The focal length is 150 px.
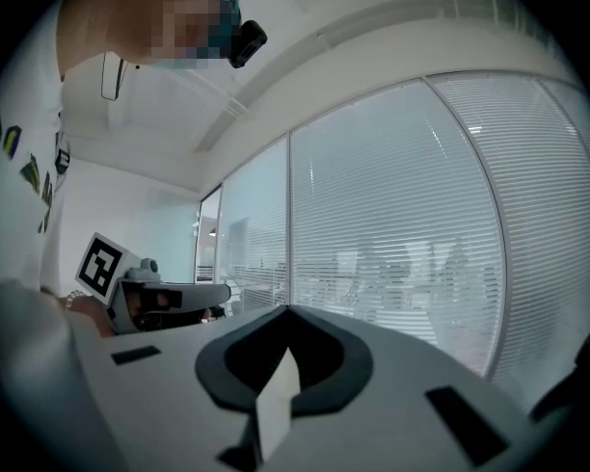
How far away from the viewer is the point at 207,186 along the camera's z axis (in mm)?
2056

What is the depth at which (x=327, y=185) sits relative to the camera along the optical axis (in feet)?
2.748

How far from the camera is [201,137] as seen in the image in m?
2.022

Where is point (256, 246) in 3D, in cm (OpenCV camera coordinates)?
(-30.4, 8.1, 113.9)

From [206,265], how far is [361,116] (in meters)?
2.730

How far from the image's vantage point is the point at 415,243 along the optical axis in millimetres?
526

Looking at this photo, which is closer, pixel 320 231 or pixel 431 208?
pixel 431 208

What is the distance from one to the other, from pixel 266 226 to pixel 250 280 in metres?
0.464

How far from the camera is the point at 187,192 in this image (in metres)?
2.126

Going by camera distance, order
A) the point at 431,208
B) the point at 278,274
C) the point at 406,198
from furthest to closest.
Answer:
the point at 278,274 → the point at 406,198 → the point at 431,208

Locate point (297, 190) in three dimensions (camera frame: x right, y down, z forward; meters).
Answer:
(0.016, -0.316, 0.975)

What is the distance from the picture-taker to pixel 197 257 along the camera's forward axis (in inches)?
84.09

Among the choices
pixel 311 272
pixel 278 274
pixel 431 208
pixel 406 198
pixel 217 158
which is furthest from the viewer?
pixel 217 158

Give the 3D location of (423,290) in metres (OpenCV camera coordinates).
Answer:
(0.543, 0.233, 0.474)

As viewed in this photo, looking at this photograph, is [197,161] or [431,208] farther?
[197,161]

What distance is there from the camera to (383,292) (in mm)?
581

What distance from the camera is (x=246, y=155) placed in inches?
57.47

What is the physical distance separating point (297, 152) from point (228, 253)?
3.717ft

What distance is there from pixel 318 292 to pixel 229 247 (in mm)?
1027

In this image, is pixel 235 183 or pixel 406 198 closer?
pixel 406 198

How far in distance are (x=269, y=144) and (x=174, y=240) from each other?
80.99 inches

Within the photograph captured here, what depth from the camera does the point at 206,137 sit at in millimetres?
2063

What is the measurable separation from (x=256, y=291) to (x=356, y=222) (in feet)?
2.853
